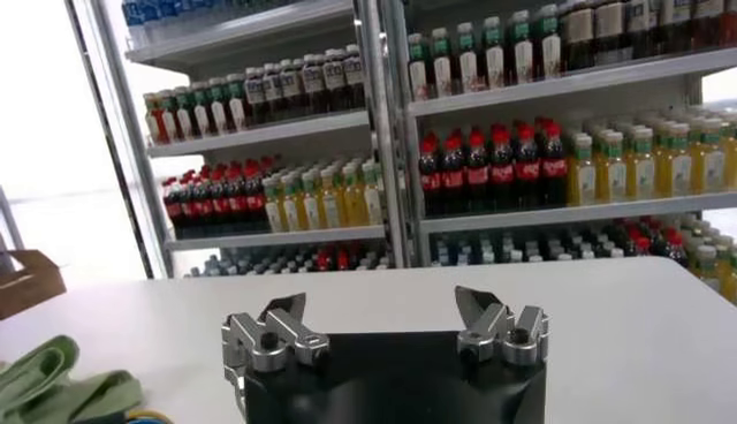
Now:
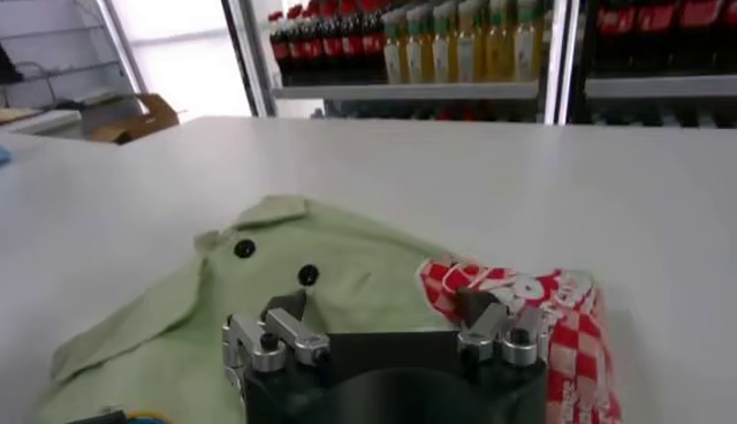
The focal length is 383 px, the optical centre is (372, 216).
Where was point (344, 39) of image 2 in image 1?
[231, 199]
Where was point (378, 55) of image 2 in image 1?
[260, 210]
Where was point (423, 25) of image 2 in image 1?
[295, 187]
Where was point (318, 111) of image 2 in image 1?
[213, 257]
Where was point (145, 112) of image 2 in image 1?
[19, 268]
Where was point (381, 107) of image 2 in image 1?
[271, 249]
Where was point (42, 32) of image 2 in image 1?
out of view
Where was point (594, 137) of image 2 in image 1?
[392, 278]
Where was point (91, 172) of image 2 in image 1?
out of view
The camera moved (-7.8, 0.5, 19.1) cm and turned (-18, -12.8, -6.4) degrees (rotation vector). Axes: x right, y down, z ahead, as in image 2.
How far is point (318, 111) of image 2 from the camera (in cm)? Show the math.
Match in image 1: (213, 257)
Lens distortion: small
With the camera's turn undone = (213, 257) rotated by (18, 12.8, 6.4) degrees = (308, 124)
Parallax in y = 124 - 111 = 13 px
Pixels from centre = 124 - 216 = -92 px
Depth = (focal length · move down - pixels from centre · move ahead) / parallax = (383 · 0.5 - (-92) · 19.1) / 13 = (191.5 - (-1757.2)) / 13 = 1948.7 / 13 = 149.9 cm
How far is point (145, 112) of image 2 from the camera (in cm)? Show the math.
Match in image 1: (19, 268)
Lens distortion: small
With the camera's turn undone = (19, 268) rotated by (18, 12.8, 6.4) degrees = (150, 117)
Parallax in x = 150 - 145 = 5 px, too small to triangulate
Depth ≈ 279.7 cm
